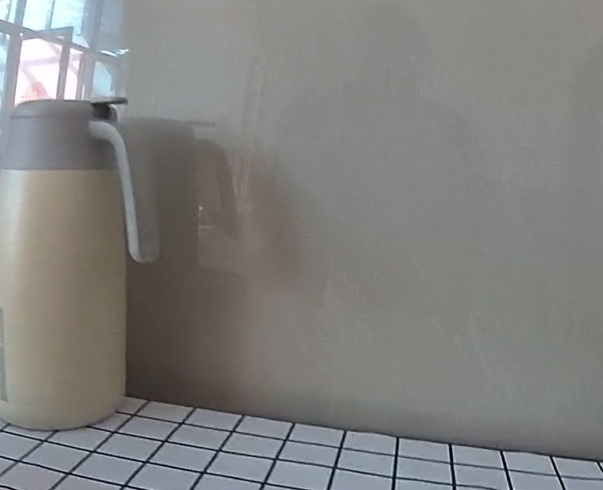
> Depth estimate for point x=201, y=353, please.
59.2 centimetres
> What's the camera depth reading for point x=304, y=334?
57.2 centimetres
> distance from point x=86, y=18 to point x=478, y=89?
39.8 centimetres
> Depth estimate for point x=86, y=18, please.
59.6 centimetres
